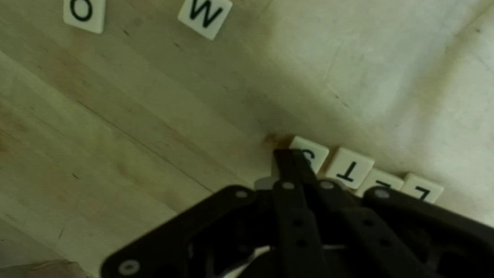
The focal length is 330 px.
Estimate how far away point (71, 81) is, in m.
0.176
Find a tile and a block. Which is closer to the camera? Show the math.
Tile: at (351, 165), depth ≈ 17.0 cm
Block: at (206, 7), depth ≈ 14.5 cm
Comparison: 14.5 < 17.0
Closer to the camera: block
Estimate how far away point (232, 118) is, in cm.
17.1
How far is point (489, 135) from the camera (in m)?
0.154
